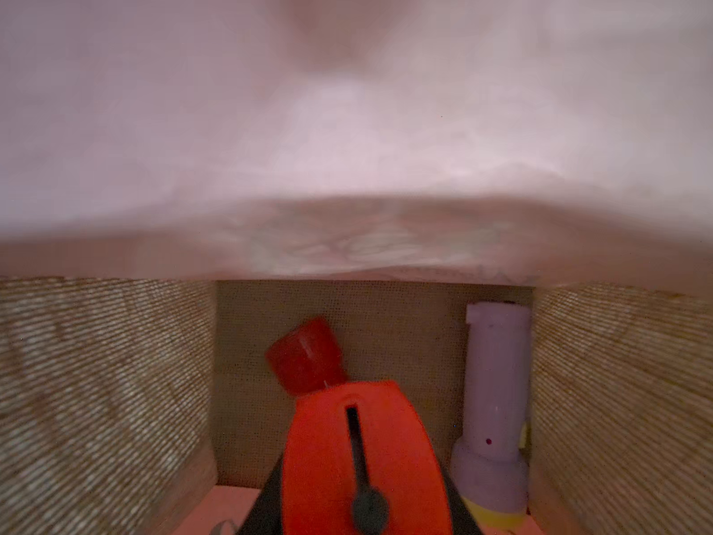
the lilac flashlight at x=494, y=393 depth (from camera) (m)	0.18
farther target (the point at x=412, y=479, the point at x=461, y=340)	point at x=461, y=340
the red flashlight at x=305, y=359 z-depth (m)	0.19
closer to viewer the point at x=79, y=332 vs the point at x=519, y=368	point at x=79, y=332
viewer distance to the point at x=273, y=360 (m)	0.19
measured depth of the point at x=230, y=380 (m)	0.22
the point at x=381, y=315 depth (from camera) (m)	0.21
straight-line distance the red flashlight at x=305, y=359 to the lilac flashlight at x=494, y=393 (m)	0.12
